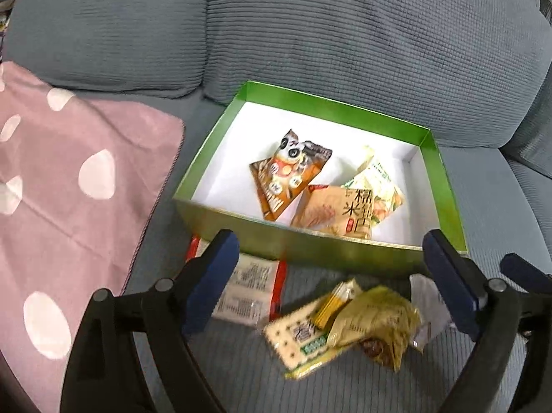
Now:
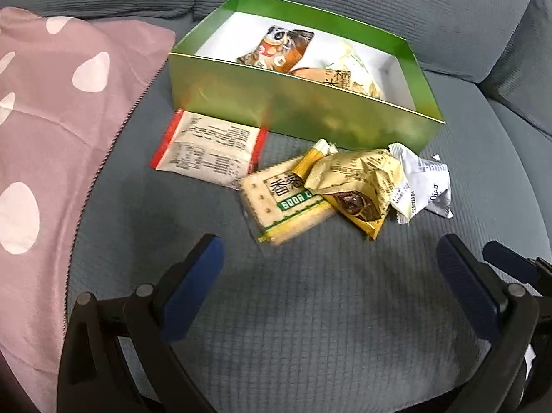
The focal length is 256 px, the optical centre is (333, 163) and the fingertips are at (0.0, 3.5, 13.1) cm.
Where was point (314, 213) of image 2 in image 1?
[335, 354]
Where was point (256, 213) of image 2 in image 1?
[282, 358]
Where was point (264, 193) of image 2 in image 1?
[287, 339]
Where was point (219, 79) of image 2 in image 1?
[232, 225]
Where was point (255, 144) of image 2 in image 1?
[275, 282]
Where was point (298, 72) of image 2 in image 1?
[317, 193]
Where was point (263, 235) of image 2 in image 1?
[289, 373]
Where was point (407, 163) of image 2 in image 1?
[426, 298]
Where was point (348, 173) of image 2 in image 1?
[368, 331]
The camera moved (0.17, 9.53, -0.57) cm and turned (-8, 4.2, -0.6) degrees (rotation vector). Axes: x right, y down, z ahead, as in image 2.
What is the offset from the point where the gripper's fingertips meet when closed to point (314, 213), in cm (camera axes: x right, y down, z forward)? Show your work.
In image 1: (335, 354)
Lens distortion: too large to triangulate
Estimated depth ≈ 19.6 cm
Right of the camera = (x - centre x) × depth / focal length = (314 - 333) × 19.6 / 256 = -1.5 cm
Down from the camera = (y - centre y) × depth / focal length = (213 - 163) × 19.6 / 256 = 3.8 cm
From the fingertips = (right, down, depth) - fingertips = (-1.5, 3.8, 19.6) - (0.0, 3.5, 13.1) = (-1.5, 0.3, 6.5) cm
Would closing now pinch that exact spot? no
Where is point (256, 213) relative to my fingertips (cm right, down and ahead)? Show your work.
In image 1: (282, 358)
Lens distortion: too large to triangulate
Estimated depth ≈ 17.9 cm
Right of the camera ≈ -5.7 cm
Down from the camera ≈ 3.7 cm
From the fingertips = (right, down, depth) - fingertips = (-5.7, 3.7, 17.9) - (0.0, 3.5, 13.1) = (-5.7, 0.2, 4.8) cm
Would closing now pinch that exact spot? no
